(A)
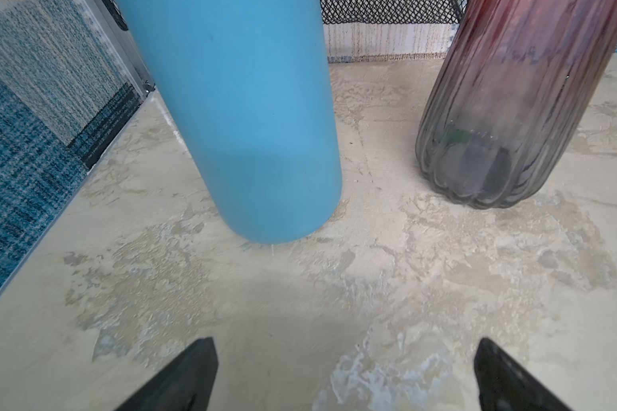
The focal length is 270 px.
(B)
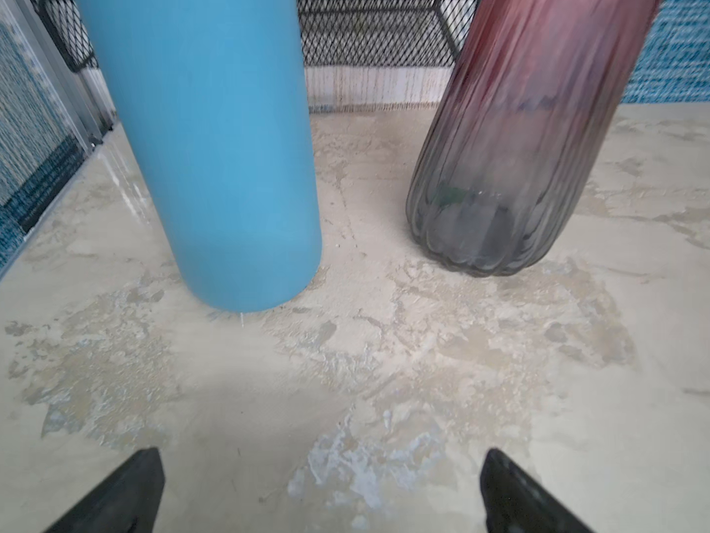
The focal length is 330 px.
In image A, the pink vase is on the right.
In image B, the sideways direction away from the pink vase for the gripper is left.
